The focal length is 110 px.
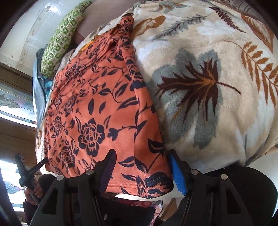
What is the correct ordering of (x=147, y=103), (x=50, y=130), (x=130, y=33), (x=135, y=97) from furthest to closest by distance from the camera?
(x=50, y=130)
(x=130, y=33)
(x=135, y=97)
(x=147, y=103)

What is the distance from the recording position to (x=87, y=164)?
0.174m

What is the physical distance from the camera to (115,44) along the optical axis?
8.96 inches

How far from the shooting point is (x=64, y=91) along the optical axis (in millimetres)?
322

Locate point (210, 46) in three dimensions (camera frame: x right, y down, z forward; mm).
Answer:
(123, -134, 121)

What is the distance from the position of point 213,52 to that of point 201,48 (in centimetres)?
2.4

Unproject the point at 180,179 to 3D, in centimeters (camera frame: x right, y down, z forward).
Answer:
(3.1, 4.4, 7.1)

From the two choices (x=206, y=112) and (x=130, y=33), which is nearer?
(x=206, y=112)

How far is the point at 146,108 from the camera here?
0.123 metres

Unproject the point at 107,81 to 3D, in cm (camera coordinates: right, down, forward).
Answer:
(-6.8, -8.2, 19.6)

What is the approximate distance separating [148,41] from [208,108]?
0.158 metres

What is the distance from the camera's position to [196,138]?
109mm

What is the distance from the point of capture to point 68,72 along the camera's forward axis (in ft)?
1.011

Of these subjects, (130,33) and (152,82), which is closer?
(152,82)

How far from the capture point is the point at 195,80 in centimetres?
12.2

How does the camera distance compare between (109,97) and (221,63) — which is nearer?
(221,63)

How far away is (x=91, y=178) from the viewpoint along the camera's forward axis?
0.210 ft

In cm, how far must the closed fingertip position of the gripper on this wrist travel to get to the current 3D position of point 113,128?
5.9

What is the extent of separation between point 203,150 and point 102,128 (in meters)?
0.152

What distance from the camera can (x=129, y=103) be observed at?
0.155 metres

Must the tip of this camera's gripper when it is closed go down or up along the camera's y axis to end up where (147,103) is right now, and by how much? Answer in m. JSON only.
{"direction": "up", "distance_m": 0.058}

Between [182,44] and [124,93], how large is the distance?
13.1 cm

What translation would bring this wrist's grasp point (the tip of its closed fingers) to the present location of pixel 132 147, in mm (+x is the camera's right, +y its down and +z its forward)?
(-13, -3, 12)

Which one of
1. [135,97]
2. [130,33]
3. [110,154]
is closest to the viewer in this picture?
[110,154]

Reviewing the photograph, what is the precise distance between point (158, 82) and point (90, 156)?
0.551ft

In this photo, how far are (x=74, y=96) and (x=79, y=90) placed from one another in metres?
0.021

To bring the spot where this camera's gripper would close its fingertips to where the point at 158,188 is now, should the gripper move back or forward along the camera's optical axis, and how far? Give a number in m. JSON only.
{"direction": "back", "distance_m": 0.035}
